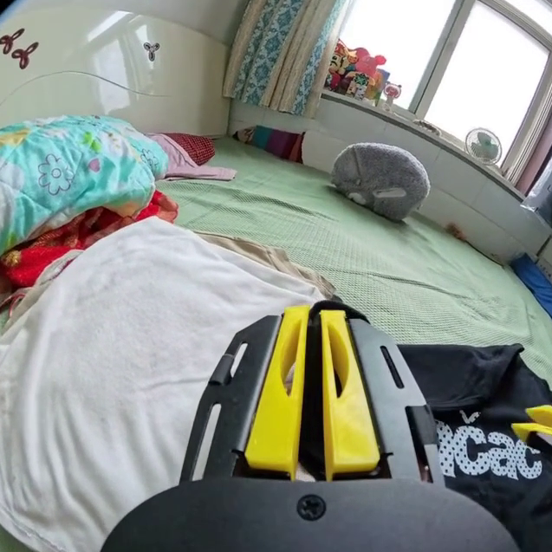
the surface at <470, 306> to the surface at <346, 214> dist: 52 cm
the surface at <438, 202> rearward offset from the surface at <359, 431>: 119 cm
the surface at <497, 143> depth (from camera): 100 cm
